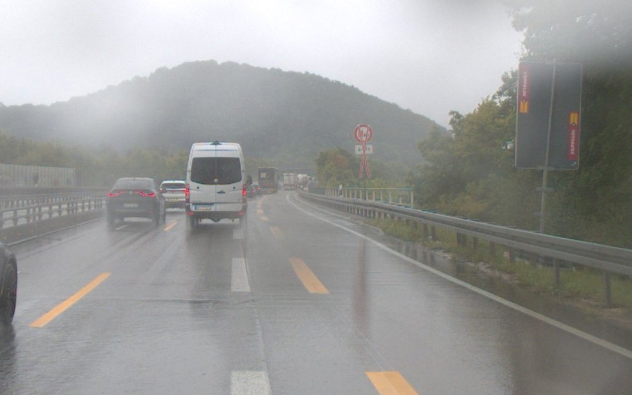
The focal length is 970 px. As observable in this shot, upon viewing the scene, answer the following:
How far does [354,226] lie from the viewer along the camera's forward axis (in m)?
38.4

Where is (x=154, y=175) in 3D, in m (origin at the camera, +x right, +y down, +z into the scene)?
(-4.94, -0.65, 29.25)

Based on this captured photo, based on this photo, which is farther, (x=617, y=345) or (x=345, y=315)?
(x=345, y=315)

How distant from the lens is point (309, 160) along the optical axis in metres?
38.4

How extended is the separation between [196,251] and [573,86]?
13829 millimetres

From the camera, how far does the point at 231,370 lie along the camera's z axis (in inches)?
315

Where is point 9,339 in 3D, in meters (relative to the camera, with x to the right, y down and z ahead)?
(-2.94, 1.29, 9.08)

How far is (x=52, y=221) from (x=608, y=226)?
602 inches

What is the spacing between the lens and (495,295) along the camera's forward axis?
14174 millimetres

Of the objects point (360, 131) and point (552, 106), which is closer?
point (552, 106)

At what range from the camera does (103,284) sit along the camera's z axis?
1452 cm

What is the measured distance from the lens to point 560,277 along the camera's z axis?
15.1m

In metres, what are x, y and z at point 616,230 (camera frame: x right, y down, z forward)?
(6.57, 0.67, 21.85)

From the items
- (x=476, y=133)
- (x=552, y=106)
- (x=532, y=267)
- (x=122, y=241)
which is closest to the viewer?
(x=532, y=267)

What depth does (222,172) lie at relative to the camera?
1164 inches

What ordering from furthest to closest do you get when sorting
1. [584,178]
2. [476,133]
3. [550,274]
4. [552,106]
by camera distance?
1. [476,133]
2. [584,178]
3. [552,106]
4. [550,274]

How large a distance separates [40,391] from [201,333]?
22.6m

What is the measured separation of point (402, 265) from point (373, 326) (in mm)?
2573

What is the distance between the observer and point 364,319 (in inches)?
1513

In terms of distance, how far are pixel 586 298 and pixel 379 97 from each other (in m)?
24.8

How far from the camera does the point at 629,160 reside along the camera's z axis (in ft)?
72.7

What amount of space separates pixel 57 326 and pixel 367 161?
2864 cm
